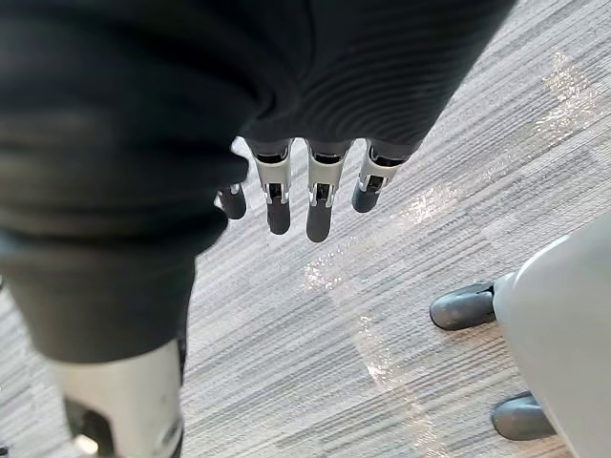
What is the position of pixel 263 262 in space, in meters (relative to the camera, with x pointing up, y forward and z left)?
(-0.050, 0.643, 0.079)

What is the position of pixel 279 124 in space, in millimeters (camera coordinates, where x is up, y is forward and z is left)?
(31, 76, 5)

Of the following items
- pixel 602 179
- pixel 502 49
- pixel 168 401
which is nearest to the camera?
pixel 168 401

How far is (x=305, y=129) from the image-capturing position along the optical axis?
0.078m

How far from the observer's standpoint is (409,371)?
0.496 meters

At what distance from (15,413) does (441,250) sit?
1373mm

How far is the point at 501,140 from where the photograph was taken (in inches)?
19.72

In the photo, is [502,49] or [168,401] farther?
[502,49]

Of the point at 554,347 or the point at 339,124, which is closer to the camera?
the point at 339,124

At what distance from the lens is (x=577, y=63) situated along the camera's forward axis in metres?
0.478

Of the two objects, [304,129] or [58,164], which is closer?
[58,164]

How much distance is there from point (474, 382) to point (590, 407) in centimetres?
31.2

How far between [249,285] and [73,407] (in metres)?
0.605

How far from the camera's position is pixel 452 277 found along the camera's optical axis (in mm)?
493

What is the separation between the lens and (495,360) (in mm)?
449

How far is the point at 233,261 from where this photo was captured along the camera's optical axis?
2.216 feet

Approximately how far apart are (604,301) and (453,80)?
203 mm

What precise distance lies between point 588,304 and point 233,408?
64.3 centimetres

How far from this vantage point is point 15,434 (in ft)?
2.957

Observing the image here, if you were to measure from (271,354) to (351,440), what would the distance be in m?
0.213

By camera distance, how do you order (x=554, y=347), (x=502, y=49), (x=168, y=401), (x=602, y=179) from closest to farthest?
1. (x=168, y=401)
2. (x=554, y=347)
3. (x=602, y=179)
4. (x=502, y=49)

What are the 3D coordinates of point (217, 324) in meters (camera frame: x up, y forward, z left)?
(-0.198, 0.672, 0.190)

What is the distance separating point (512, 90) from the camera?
1.668 ft
